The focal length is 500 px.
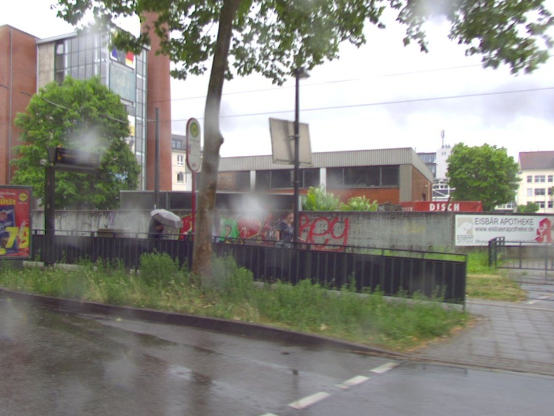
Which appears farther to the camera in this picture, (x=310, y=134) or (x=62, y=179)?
(x=62, y=179)

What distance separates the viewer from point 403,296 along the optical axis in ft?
26.5

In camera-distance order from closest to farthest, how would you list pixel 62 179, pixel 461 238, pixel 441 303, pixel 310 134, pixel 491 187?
pixel 441 303, pixel 310 134, pixel 461 238, pixel 62 179, pixel 491 187

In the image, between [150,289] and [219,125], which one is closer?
[150,289]

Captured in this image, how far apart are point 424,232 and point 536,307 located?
1112 centimetres

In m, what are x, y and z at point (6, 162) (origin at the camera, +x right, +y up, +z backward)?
(-23.48, 3.84, -41.28)

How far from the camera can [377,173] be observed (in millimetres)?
30211

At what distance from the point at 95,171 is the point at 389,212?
1196cm

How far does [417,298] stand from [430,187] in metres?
28.7

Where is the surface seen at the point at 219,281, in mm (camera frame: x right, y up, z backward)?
(-1016, -1255, -8684)

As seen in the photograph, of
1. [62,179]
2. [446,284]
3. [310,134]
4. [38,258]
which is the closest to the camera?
[446,284]

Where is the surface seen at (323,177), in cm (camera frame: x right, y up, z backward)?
(238, 158, -2695)

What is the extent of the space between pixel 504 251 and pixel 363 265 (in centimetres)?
1281

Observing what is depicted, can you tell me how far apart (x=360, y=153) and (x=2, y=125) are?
32.1 metres

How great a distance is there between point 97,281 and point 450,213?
49.9 ft

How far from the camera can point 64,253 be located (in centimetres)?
1076

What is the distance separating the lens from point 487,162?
50258 mm

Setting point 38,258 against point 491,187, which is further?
point 491,187

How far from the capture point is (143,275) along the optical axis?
1051cm

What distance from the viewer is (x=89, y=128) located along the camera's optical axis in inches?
1508

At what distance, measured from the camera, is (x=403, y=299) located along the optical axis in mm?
8028

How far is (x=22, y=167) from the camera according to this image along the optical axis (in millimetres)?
37446

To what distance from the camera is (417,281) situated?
9.27 meters
